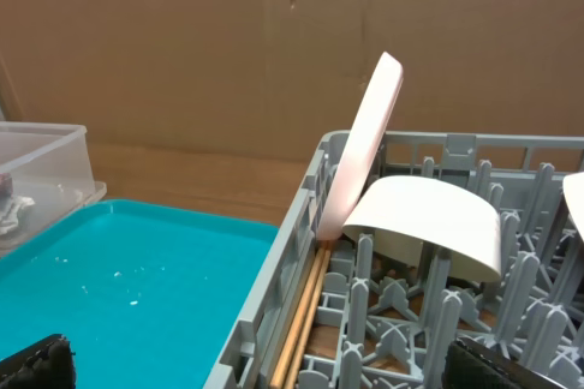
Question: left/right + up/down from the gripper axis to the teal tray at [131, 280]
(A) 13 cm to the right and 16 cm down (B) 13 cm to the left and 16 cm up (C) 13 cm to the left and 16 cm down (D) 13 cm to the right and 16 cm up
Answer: (C)

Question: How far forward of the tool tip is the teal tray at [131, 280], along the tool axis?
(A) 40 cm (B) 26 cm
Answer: (B)

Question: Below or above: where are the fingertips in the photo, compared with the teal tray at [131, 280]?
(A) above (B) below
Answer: (B)

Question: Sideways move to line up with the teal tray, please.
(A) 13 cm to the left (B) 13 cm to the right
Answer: (A)

